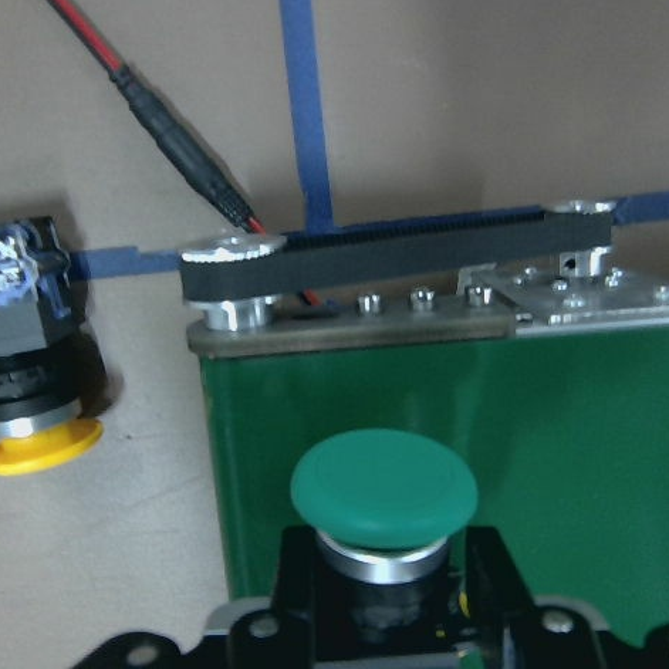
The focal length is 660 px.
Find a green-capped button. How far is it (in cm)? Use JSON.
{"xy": [372, 487], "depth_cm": 13.6}
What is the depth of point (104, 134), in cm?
21.4
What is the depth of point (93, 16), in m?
0.204
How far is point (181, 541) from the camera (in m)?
0.256
